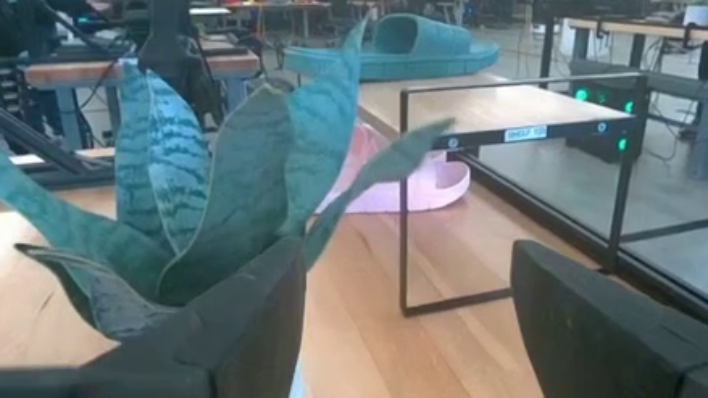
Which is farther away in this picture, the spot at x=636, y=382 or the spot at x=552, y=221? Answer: the spot at x=552, y=221
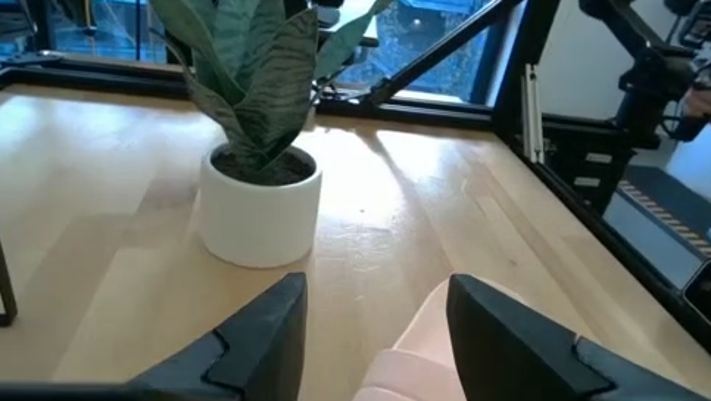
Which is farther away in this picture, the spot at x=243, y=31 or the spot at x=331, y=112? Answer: the spot at x=331, y=112
